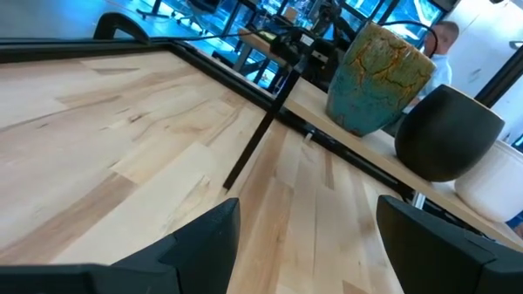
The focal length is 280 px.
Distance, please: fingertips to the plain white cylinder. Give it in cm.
Approximately 38.4 centimeters

